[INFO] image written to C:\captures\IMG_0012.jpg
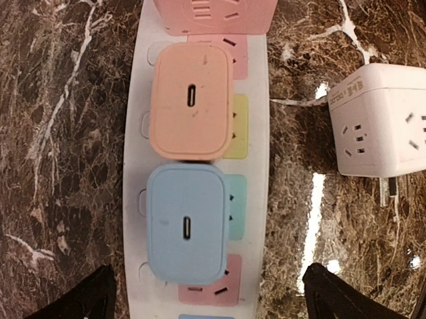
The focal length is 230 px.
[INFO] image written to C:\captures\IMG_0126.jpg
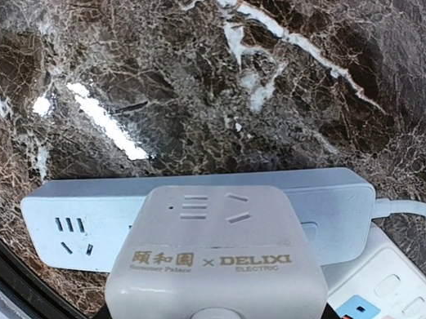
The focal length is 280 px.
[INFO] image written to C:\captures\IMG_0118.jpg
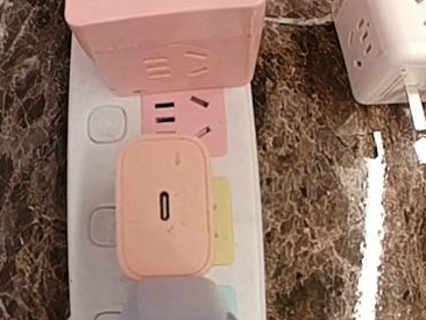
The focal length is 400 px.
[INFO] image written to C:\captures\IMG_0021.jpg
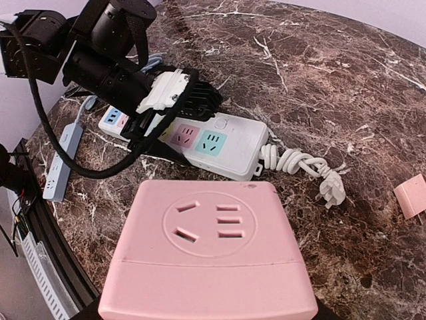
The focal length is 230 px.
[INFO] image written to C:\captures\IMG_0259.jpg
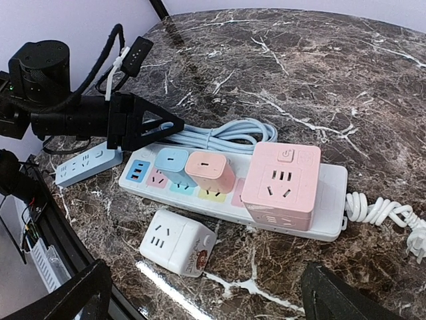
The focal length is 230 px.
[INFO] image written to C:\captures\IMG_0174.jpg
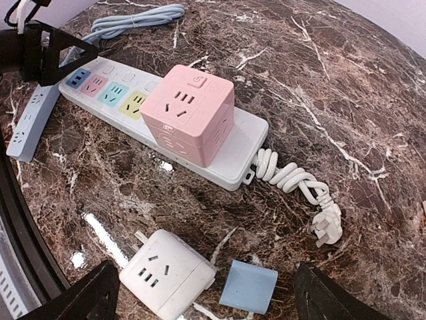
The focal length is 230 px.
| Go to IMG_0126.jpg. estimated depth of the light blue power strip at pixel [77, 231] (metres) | 0.12 |
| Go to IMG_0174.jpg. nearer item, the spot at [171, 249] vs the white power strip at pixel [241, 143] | spot at [171, 249] |
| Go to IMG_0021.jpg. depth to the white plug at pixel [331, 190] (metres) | 0.23 |
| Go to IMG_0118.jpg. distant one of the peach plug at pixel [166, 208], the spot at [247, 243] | spot at [247, 243] |
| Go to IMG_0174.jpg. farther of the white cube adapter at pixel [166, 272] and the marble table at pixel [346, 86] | marble table |
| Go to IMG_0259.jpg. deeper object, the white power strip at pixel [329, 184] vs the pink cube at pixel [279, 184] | white power strip |
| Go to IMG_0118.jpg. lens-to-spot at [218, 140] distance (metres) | 0.16 |
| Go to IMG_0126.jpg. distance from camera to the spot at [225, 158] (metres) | 0.14 |
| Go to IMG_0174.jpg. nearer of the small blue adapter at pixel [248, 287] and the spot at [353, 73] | small blue adapter at pixel [248, 287] |
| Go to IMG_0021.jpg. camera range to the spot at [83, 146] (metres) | 0.43 |
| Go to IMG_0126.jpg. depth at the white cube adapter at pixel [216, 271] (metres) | 0.06 |
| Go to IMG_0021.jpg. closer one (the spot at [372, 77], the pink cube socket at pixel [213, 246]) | pink cube socket at pixel [213, 246] |
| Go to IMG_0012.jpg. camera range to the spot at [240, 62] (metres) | 0.11 |
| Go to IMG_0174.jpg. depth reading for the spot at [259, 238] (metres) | 0.21 |
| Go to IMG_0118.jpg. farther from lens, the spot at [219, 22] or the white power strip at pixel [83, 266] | white power strip at pixel [83, 266] |
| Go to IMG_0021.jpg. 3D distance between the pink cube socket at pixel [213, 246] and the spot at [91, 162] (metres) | 0.40 |
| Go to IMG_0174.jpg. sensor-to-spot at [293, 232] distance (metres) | 0.21 |
